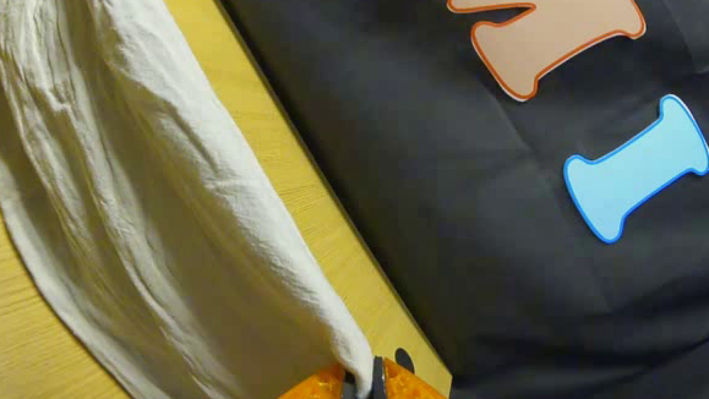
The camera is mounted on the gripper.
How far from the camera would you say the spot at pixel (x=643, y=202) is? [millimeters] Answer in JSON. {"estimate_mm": 552}
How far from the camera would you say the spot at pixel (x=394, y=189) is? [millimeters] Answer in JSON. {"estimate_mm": 665}
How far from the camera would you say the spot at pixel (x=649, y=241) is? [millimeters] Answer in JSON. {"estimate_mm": 560}
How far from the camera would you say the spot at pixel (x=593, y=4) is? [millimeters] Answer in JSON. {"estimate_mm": 485}
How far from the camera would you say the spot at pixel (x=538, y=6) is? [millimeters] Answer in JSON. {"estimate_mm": 519}
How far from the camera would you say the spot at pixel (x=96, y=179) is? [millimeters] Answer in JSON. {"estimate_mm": 151}
